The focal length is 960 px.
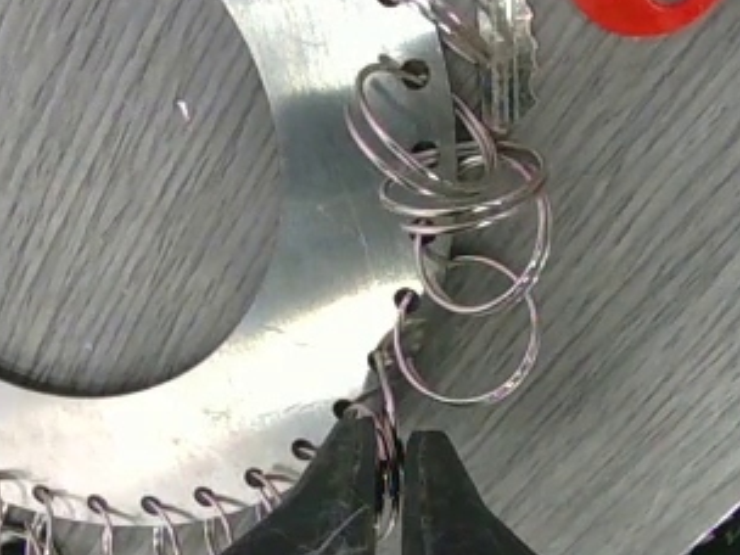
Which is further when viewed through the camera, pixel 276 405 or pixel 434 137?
pixel 276 405

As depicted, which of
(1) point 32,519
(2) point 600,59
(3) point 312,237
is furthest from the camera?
(1) point 32,519

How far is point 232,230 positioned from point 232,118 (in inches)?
0.70

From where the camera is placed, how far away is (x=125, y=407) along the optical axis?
170 millimetres

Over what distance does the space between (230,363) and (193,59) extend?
5.0 cm

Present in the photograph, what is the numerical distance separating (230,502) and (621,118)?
96 millimetres

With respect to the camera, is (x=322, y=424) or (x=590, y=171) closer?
(x=590, y=171)

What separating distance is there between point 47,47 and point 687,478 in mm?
120

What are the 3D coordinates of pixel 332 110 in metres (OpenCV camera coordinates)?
(-0.005, -0.024, 0.140)

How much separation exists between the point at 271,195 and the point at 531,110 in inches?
1.66

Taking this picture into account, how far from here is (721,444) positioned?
0.470 feet

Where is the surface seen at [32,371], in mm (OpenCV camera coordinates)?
(-62, 17, 175)

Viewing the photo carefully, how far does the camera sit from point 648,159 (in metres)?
0.131

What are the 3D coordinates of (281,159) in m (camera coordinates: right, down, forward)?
(-0.013, -0.018, 0.145)

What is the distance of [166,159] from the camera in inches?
5.97

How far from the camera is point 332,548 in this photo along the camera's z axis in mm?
94

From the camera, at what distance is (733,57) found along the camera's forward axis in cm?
12.3

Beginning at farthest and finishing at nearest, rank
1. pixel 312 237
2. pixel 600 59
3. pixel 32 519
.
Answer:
pixel 32 519
pixel 312 237
pixel 600 59

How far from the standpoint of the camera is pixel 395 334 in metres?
0.150

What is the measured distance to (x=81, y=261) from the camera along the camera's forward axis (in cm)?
16.3

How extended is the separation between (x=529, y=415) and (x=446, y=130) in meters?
0.047

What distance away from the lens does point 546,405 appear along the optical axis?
5.86 inches
